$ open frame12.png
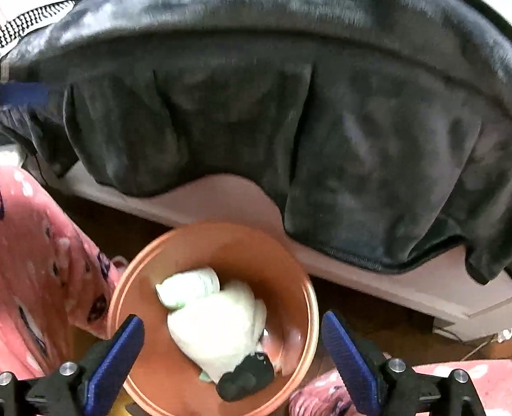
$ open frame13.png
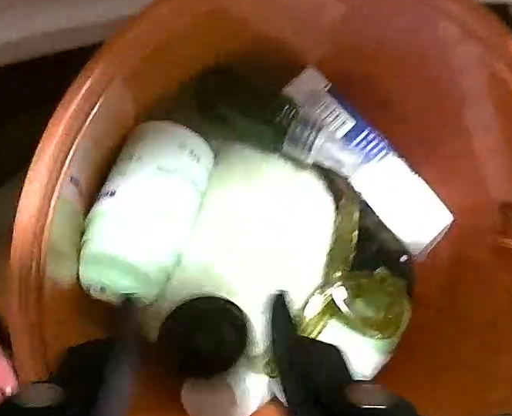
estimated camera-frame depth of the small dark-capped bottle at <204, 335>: 8.3in.
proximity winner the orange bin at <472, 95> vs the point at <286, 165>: The orange bin at <472, 95>.
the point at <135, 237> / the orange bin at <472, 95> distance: 6.4in.
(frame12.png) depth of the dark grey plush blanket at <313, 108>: 5.4in.
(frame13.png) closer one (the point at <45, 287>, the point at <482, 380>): The point at <45, 287>.
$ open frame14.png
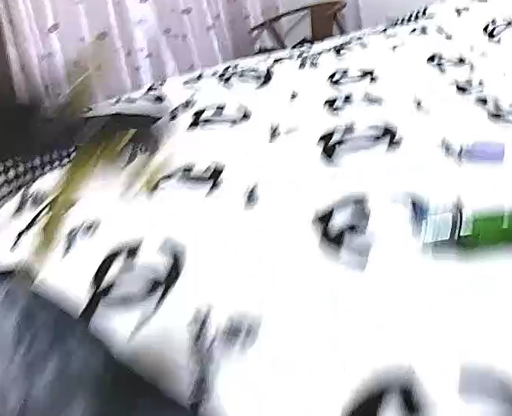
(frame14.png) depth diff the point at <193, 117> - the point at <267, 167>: 7.9in.
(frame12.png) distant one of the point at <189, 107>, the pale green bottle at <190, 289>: The pale green bottle at <190, 289>.
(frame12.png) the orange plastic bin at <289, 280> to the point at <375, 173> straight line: 7.0in.
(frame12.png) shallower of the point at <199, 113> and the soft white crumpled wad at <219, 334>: The point at <199, 113>.
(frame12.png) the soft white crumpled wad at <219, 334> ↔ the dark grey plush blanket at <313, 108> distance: 10.9in.
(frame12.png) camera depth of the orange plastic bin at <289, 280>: 11.3in.
